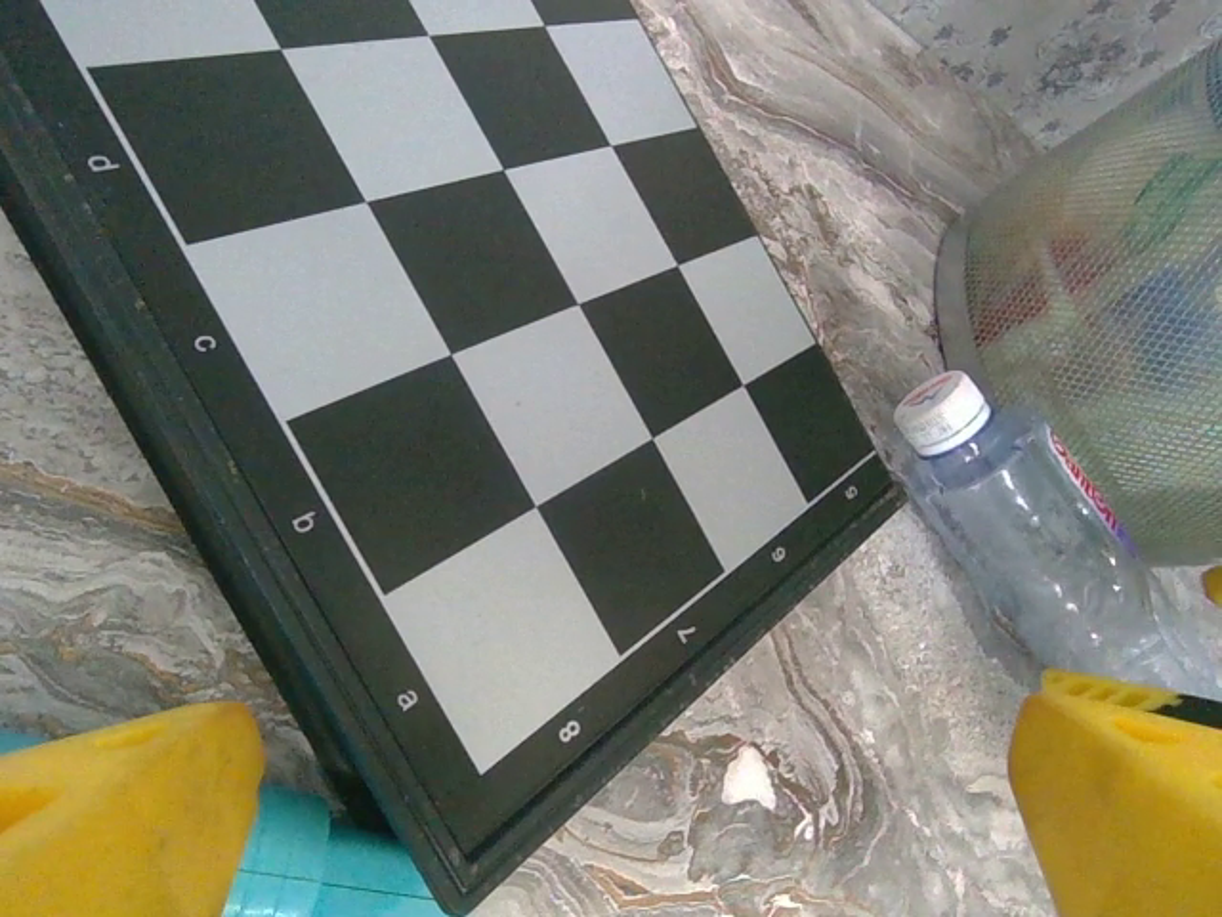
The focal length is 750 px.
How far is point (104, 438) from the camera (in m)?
0.165
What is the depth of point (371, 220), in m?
0.169
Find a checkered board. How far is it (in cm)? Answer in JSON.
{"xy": [482, 323], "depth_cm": 17.7}
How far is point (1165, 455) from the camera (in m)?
0.292
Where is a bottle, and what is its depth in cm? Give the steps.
Pixel: (1041, 545)
Edges: (985, 604), (1112, 512)
Apparent span = sqrt((1112 - 985)**2 + (604 - 512)**2) = 157 px
Actual span ~ 6.3 cm
Depth = focal length * actual span / apparent span = 750 * 6.3 / 157 = 30.1 cm
